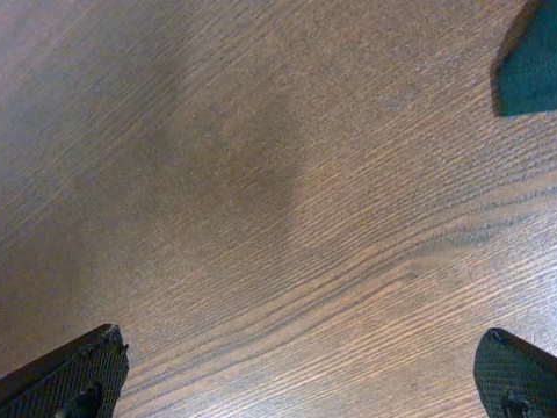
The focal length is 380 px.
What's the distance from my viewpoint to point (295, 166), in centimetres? 23.4 cm
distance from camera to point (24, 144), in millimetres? 321 mm
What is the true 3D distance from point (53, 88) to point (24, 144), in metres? 0.054 m
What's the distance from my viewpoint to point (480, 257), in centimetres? 19.6 cm
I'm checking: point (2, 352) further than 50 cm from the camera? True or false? false
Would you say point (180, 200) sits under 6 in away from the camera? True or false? false
